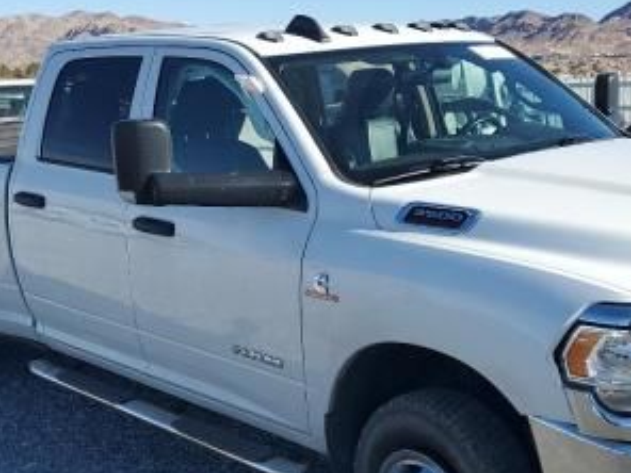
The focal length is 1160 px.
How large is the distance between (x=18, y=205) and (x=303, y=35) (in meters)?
1.79

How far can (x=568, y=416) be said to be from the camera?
3.32 m

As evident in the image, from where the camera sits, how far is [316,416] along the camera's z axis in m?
4.28

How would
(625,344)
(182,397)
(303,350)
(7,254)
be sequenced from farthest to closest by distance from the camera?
(7,254) → (182,397) → (303,350) → (625,344)

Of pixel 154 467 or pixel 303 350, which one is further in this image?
pixel 154 467

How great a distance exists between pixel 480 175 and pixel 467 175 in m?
0.05

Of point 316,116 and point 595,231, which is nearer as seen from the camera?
point 595,231

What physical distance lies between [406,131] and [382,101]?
0.16 meters

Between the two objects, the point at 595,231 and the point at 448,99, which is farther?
the point at 448,99

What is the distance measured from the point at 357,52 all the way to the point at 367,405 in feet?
5.05

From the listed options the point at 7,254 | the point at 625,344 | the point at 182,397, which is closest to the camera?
the point at 625,344

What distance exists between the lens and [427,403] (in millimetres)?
3779

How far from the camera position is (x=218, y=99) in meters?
4.86

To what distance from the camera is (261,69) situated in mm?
4629

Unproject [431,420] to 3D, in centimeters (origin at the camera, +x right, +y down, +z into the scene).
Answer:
(38, 60, 373)

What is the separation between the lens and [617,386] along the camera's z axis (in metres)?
3.24

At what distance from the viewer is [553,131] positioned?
16.2 feet

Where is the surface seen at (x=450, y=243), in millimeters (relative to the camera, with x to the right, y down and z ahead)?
(437, 24, 3738)

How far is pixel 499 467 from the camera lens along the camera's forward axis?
358cm

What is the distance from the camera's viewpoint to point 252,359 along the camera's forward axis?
14.8 ft

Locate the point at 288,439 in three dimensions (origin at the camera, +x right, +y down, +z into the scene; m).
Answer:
(-0.11, 0.81, 4.58)

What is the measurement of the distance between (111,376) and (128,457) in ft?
1.46

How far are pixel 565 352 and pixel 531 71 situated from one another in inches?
97.9
